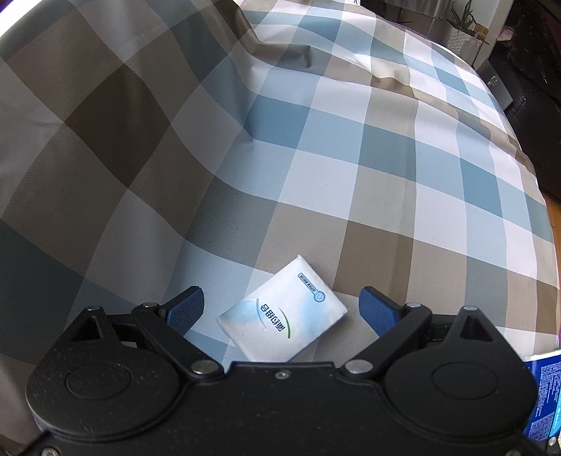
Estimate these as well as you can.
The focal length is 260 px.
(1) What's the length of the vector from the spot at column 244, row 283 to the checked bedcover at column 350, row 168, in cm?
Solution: Roughly 14.4 centimeters
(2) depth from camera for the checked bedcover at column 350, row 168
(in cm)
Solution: Roughly 24.1 centimeters
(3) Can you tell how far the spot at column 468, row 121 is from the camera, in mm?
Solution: Roughly 272 millimeters
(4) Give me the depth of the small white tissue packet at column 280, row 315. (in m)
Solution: Roughly 0.160 meters
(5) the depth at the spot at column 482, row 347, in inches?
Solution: Roughly 2.2 inches
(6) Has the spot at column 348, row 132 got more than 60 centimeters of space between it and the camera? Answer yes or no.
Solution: No
